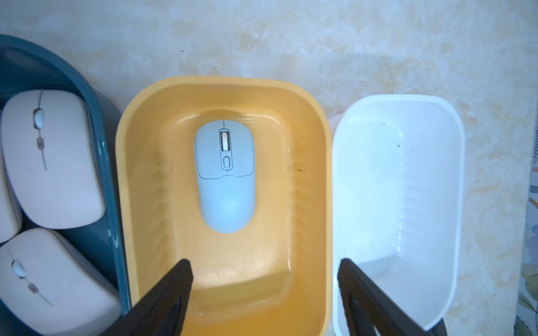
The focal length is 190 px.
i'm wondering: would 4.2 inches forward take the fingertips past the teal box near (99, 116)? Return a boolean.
true

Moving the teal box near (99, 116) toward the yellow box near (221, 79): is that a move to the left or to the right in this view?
right

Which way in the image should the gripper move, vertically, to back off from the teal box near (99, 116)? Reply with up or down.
down

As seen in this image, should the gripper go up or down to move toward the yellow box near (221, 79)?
up

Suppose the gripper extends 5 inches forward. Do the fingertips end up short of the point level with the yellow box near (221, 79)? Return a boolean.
false

